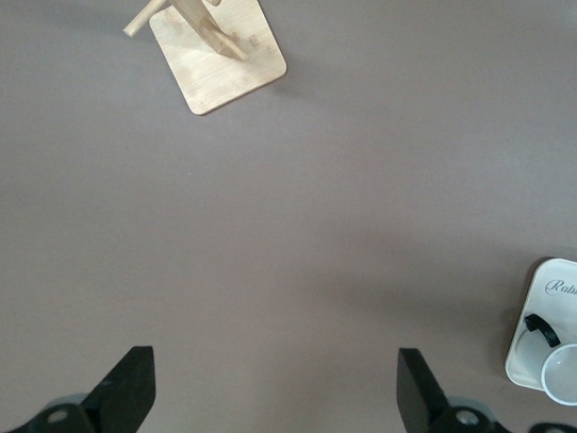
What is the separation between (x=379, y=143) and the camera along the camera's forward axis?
635 mm

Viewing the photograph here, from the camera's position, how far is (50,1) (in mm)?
630

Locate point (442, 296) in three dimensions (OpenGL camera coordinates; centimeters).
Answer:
(25.0, -13.0, -66.2)

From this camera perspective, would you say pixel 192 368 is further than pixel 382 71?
Yes

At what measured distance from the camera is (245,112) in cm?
63.8

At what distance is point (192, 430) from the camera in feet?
2.337

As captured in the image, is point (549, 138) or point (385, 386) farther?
point (385, 386)

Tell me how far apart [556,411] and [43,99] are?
0.982m

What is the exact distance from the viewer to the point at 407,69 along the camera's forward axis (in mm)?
619

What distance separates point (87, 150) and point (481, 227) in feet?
2.086

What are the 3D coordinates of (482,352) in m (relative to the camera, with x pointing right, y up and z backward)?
(0.323, -0.226, -0.672)

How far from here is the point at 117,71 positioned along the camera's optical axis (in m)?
0.640

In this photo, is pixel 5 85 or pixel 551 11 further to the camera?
pixel 5 85

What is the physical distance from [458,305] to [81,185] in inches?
25.12

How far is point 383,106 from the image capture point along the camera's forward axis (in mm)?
628

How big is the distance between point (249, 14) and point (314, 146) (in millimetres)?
217

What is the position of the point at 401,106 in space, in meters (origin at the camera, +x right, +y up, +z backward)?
(0.174, 0.168, -0.627)

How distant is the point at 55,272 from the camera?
0.686 metres

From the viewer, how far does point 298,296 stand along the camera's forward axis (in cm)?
67.3

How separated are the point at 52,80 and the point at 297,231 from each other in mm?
448

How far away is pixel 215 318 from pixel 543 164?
0.578 metres
